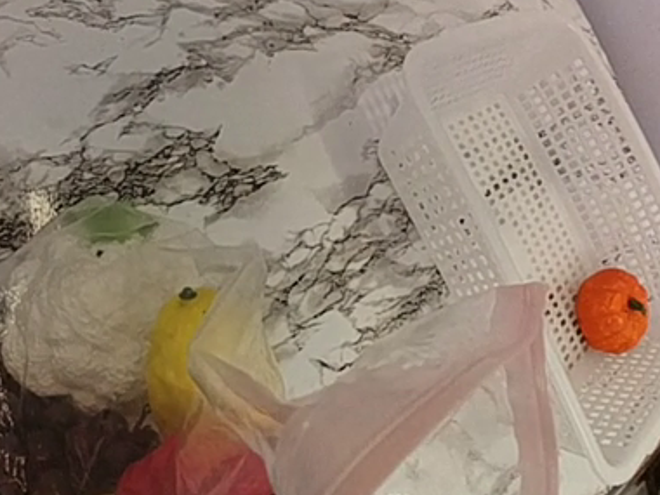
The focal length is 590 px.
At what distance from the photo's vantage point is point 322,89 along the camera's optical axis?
456mm

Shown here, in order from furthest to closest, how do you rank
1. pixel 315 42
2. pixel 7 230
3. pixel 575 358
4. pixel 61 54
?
pixel 575 358 → pixel 315 42 → pixel 61 54 → pixel 7 230

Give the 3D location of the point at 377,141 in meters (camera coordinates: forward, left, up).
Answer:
(0.470, -0.039, 0.086)

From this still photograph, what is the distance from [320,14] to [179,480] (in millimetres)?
402

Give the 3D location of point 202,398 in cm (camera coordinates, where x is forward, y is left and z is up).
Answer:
(22.9, 5.1, -6.2)

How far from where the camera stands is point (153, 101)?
382 mm

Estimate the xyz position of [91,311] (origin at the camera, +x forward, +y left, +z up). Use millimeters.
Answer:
(264, 114, -32)

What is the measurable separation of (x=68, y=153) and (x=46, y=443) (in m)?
0.185

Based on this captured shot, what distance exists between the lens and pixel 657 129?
73.1 cm

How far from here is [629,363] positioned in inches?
19.95

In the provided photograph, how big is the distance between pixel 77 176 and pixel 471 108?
36.0 cm

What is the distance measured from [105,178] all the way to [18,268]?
8.7 cm

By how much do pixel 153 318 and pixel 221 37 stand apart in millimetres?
248

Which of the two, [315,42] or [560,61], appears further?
[560,61]

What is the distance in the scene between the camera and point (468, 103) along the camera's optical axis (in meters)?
0.529

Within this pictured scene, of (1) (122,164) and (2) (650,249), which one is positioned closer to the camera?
(1) (122,164)

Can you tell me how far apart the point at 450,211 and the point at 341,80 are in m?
0.148

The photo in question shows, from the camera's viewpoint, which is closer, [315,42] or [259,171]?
[259,171]

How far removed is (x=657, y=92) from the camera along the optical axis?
71.7cm

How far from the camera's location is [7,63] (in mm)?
334

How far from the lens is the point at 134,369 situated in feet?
0.853

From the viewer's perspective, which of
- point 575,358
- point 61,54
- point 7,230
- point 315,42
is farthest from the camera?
point 575,358

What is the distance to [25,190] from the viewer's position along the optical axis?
0.324 m
